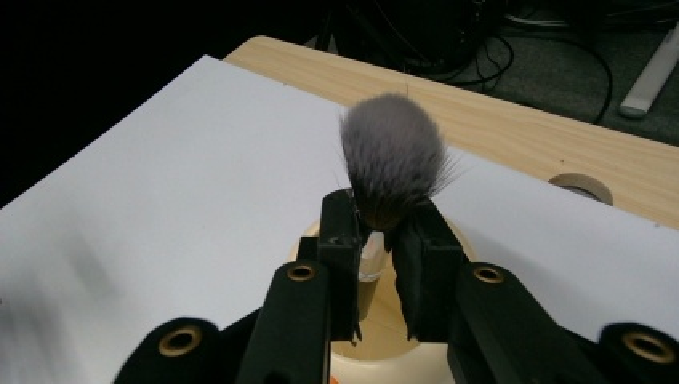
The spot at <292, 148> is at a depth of 15.0in.
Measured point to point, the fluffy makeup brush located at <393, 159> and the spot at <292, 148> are 12.3in apart.
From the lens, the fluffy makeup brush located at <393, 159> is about 3.1in away.
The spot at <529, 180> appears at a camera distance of 11.2in.
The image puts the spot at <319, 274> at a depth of 2.7in.
